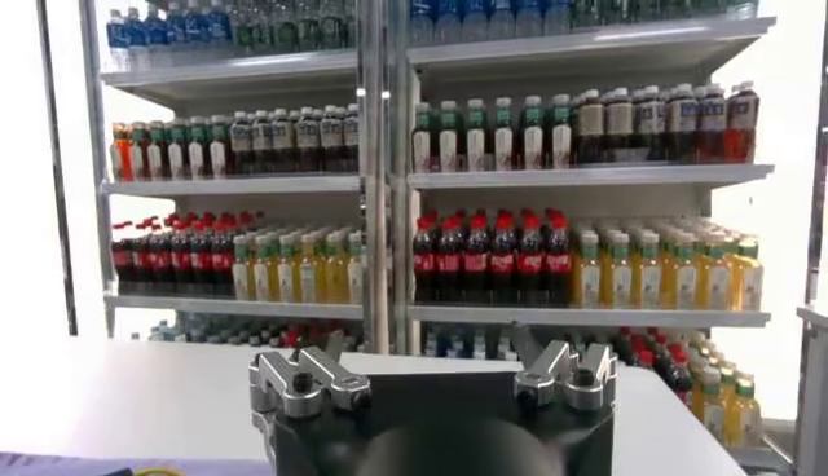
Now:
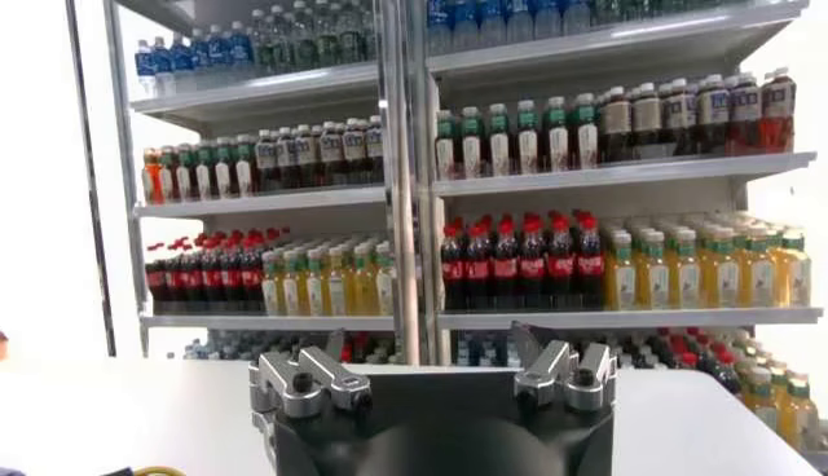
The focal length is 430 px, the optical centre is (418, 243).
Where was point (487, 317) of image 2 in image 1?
[456, 310]
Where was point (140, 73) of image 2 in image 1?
[112, 44]
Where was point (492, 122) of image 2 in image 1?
[469, 117]
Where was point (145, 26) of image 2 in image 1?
out of view
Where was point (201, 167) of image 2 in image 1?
[173, 146]
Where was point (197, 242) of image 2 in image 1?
[167, 222]
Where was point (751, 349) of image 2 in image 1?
[705, 350]
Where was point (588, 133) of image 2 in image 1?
[561, 134]
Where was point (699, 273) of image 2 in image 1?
[660, 275]
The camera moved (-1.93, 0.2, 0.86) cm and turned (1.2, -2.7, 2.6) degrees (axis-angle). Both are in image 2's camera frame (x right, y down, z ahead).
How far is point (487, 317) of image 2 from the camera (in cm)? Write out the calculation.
In image 1: (456, 310)
Lens distortion: small
With the camera's turn undone = (456, 310) rotated by (-1.2, 2.7, -2.6) degrees = (480, 317)
Shift in x = 480 - 487 = -7 px, too small to triangulate
Depth by eye ~ 111.7 cm
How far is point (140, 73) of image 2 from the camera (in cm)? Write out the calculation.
In image 1: (112, 44)
Lens distortion: small
With the camera's turn undone = (112, 44) rotated by (-1.2, 2.7, -2.6) degrees = (136, 74)
Shift in x = 136 - 140 = -4 px, too small to triangulate
Depth by eye ~ 139.8 cm
